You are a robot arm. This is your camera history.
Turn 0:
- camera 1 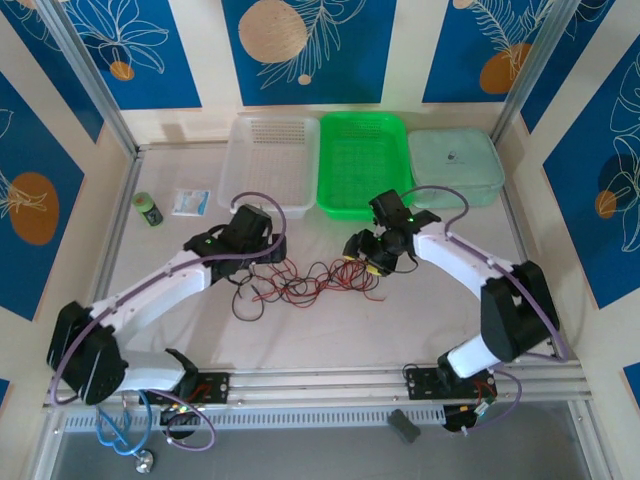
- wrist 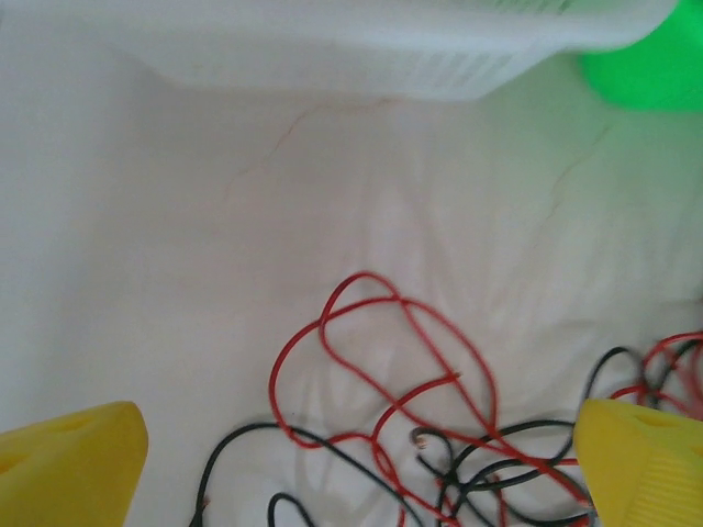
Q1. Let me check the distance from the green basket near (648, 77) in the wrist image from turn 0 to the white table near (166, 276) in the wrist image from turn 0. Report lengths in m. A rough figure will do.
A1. 0.28 m

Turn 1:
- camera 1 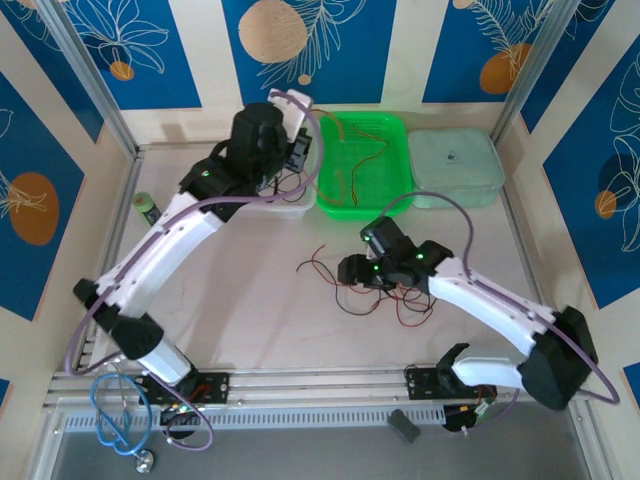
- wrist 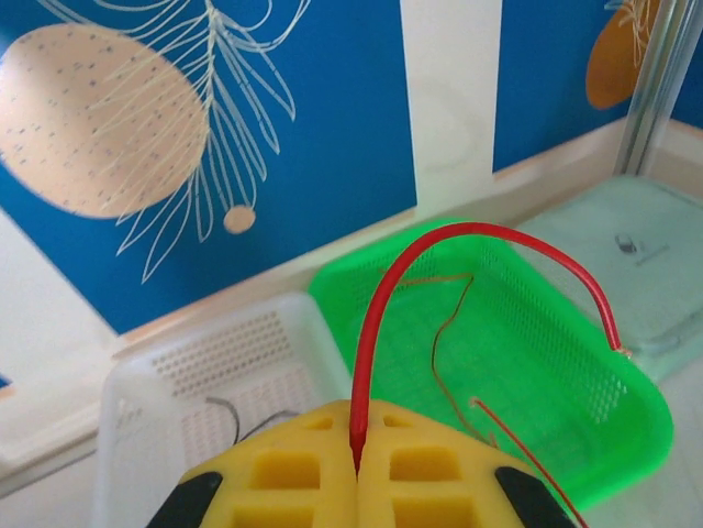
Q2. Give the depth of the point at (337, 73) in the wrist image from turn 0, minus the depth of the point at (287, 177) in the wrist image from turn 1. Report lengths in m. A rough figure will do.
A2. -0.28 m

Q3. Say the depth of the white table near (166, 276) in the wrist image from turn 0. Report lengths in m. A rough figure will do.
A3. 0.23 m

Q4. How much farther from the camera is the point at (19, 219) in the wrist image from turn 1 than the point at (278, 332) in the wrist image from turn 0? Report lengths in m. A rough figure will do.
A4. 0.17 m

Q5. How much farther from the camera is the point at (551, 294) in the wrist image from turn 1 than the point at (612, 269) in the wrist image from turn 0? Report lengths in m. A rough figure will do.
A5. 0.24 m

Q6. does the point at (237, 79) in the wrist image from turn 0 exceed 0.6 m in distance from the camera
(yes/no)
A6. no

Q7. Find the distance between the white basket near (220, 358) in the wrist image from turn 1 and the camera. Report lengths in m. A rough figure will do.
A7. 0.56 m

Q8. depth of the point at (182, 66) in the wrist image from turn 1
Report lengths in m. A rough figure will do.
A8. 0.38 m

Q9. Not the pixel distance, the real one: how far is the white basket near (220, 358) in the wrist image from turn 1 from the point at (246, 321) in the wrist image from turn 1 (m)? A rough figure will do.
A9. 0.06 m

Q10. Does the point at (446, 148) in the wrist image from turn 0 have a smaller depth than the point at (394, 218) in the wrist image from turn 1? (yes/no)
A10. yes

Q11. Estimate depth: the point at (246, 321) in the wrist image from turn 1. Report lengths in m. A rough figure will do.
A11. 0.54 m

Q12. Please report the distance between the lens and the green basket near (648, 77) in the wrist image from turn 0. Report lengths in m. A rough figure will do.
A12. 0.23 m

